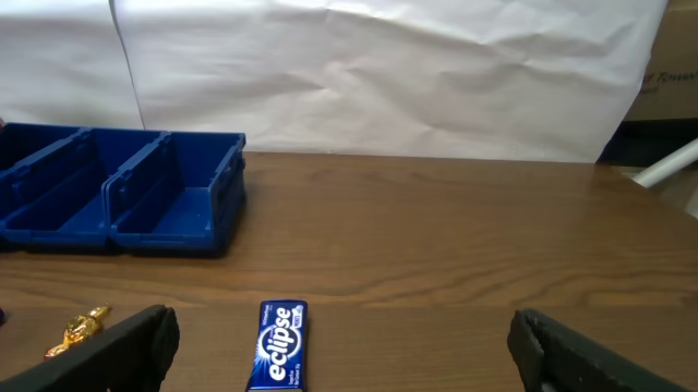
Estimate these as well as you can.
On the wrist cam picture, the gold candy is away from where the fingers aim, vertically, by 143mm down.
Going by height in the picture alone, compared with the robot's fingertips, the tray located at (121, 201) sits higher.
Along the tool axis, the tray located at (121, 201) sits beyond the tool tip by 229mm.
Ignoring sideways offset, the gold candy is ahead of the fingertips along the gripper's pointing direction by 118mm.
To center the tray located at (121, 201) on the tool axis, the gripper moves 226mm left and 94mm down.
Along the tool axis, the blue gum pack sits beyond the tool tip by 104mm.
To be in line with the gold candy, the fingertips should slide 212mm left.
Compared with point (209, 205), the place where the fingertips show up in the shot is lower.
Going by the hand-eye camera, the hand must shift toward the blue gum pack down.
